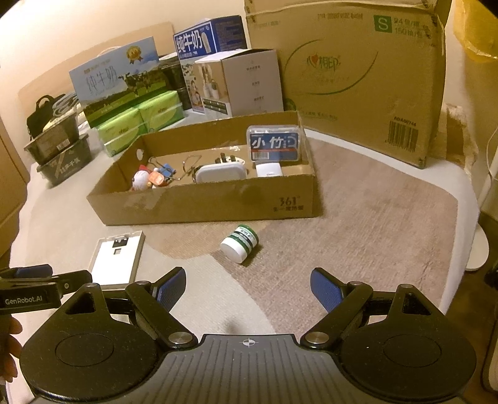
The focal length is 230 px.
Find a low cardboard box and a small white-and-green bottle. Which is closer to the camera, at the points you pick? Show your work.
Low cardboard box: at (217, 202), depth ≈ 27.7 cm
Small white-and-green bottle: at (239, 242), depth ≈ 24.0 cm
Depths: 24.0 < 27.7
Answer: small white-and-green bottle
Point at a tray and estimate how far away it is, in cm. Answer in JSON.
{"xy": [116, 259], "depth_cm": 27.9}
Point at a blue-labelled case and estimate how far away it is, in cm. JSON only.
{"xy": [275, 145], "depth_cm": 34.5}
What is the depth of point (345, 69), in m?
0.312
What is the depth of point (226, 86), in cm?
37.1
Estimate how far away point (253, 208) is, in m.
0.281
